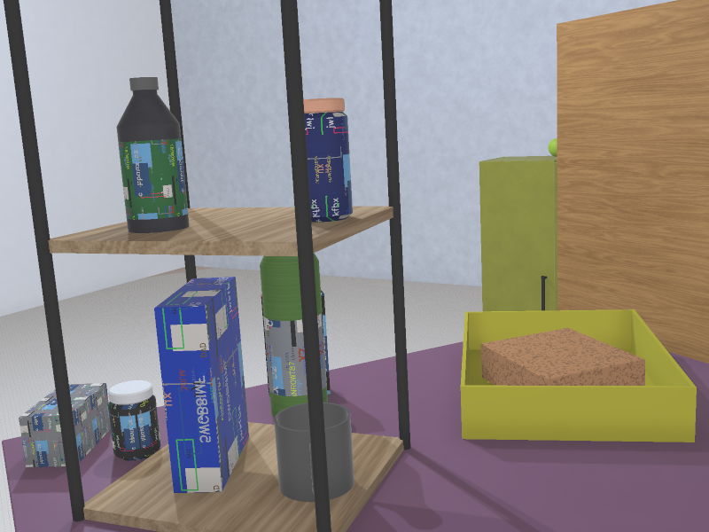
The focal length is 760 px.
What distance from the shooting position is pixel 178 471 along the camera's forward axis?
897mm

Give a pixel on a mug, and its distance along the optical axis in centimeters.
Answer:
[300,456], 85.5 centimeters

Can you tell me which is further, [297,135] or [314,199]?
[314,199]

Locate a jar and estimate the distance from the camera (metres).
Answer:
(134, 420), 1.015 metres

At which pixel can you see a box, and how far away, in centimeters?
(202, 382), 87.3 centimeters

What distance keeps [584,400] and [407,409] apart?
0.23 m

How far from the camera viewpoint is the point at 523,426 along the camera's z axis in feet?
3.36

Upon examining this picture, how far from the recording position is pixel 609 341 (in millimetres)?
1379

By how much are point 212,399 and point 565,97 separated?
98.0 cm

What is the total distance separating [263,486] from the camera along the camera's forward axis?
908 millimetres

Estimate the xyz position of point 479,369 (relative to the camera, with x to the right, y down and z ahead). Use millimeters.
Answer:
(214, 177, 1312)

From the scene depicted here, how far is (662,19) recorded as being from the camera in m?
1.28

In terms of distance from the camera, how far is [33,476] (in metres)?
1.00

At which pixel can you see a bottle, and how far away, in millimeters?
(151, 162), 821 millimeters

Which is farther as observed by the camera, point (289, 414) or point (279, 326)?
point (279, 326)

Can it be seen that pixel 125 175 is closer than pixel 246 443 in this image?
Yes

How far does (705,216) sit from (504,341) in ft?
1.28

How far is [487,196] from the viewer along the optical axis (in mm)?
2495

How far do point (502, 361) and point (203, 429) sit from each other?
494 mm

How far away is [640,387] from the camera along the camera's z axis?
991 mm

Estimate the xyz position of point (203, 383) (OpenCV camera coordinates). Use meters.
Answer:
(-0.173, 0.134, 0.874)
